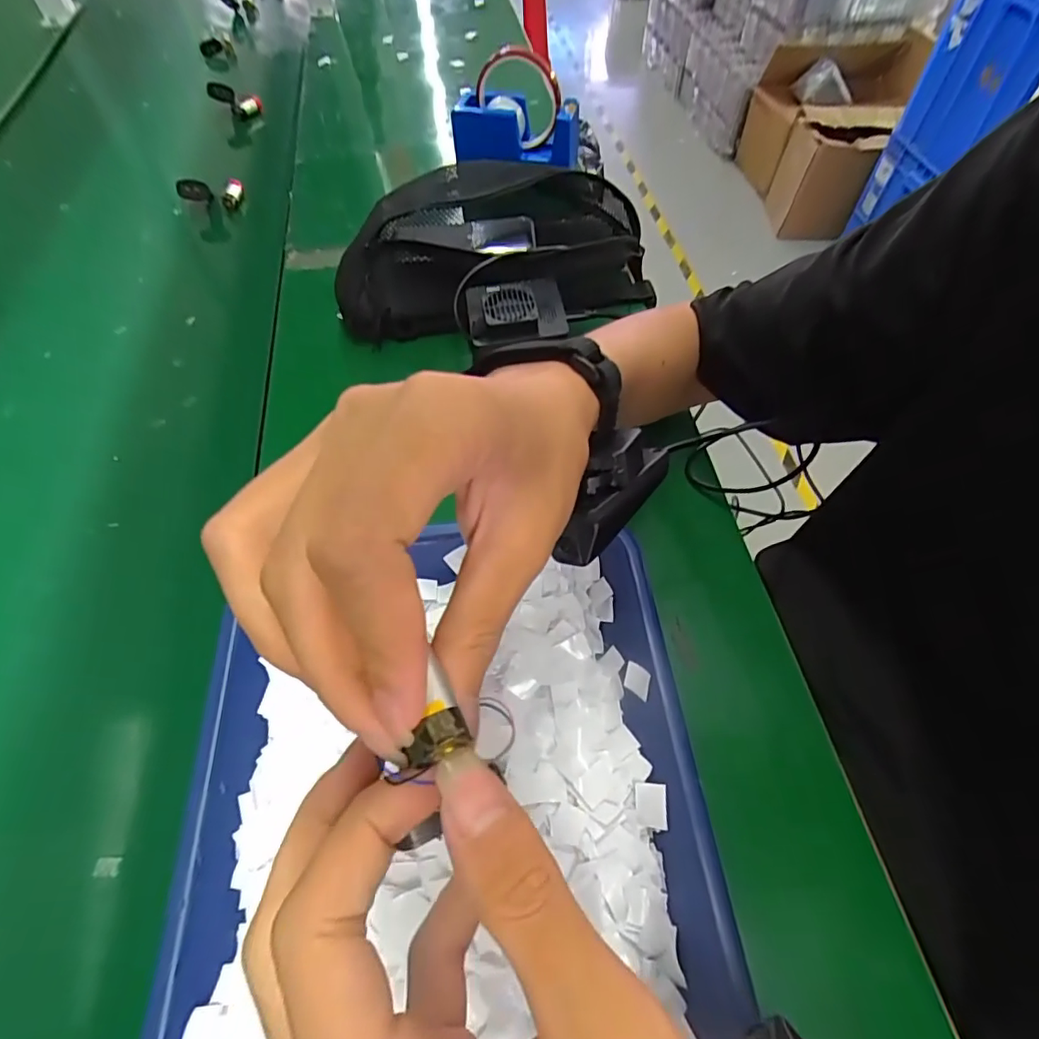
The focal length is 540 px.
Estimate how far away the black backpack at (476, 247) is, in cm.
50.8
